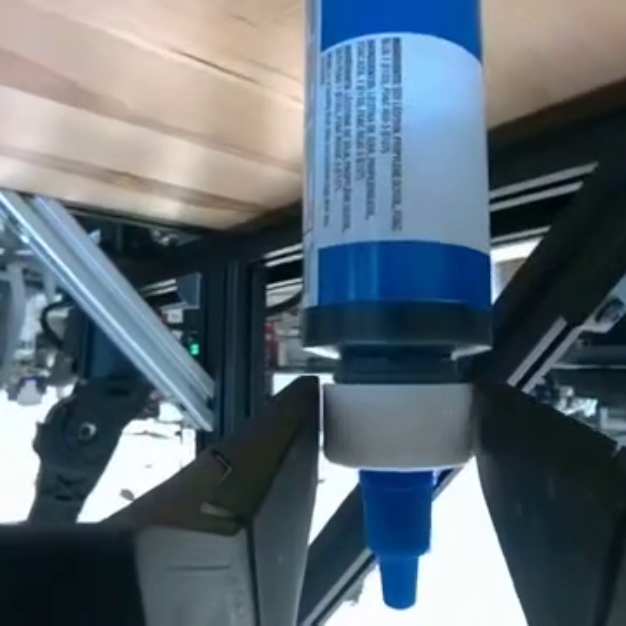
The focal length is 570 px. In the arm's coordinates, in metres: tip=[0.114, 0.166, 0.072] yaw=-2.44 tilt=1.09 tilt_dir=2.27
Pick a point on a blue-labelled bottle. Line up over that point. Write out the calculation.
Blue-labelled bottle: pixel (393, 174)
Going straight down, the gripper lands at: (406, 4)
Gap right in the image ≈ -0.005 m
Gap up in the image ≈ 0.021 m (as if seen from straight overhead; perspective puts the point's pixel below the landing spot)
Image right, in the arm's axes = (cos(yaw), sin(yaw)) = (cos(-2.44), sin(-2.44)) = (-0.764, -0.645)
Image up, in the arm's axes = (-sin(yaw), cos(yaw)) = (0.645, -0.764)
Move = gap right · image right + gap up · image up = -0.005 · (-0.764, -0.645) + 0.021 · (0.645, -0.764) = (0.017, -0.013) m
Target = tip + move = (0.114, 0.166) + (0.017, -0.013) = (0.131, 0.153) m
Length of the move = √(0.017² + (-0.013)²) = 0.021 m
Already lined up (within 0.02 m)? 0.021 ≥ 0.02, so no
